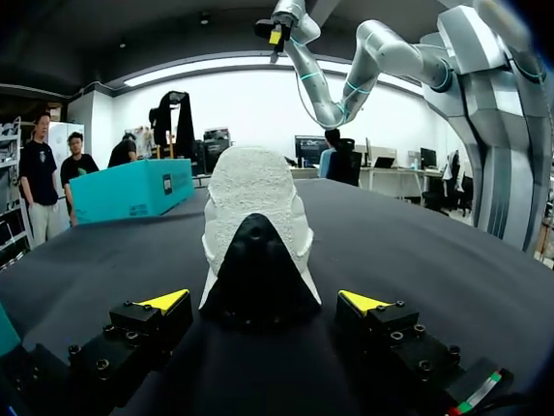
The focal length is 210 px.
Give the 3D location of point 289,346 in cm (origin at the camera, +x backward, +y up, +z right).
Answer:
(-10.5, -8.6, 0.9)

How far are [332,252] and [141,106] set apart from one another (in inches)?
156.65

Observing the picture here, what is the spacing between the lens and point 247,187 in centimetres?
11.1

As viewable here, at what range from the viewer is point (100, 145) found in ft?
7.855

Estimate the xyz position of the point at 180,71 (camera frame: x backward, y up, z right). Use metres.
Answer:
(-2.407, 2.175, -1.466)

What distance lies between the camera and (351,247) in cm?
24.5

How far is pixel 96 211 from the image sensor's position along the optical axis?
38.0cm

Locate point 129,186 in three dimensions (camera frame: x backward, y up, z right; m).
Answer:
(-0.382, 0.055, -0.341)

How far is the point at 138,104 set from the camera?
8.880 ft

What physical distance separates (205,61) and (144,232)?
10.116ft

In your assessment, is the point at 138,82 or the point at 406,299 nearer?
the point at 406,299

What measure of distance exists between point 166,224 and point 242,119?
3.059 m

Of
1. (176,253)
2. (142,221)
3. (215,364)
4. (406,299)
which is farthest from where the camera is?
(142,221)

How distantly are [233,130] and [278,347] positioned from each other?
330.3 cm

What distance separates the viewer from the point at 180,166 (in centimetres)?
61.0

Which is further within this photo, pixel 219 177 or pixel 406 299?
pixel 406 299

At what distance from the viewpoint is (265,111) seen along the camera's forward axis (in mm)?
3054

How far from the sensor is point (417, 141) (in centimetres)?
344.2

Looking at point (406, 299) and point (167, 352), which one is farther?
point (406, 299)

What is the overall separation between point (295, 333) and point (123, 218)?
0.480 metres

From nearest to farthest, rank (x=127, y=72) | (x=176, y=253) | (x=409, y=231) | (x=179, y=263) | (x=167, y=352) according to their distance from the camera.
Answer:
(x=167, y=352) < (x=179, y=263) < (x=176, y=253) < (x=409, y=231) < (x=127, y=72)

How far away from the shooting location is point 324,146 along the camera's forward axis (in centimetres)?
312.9

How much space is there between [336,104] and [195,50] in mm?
2989
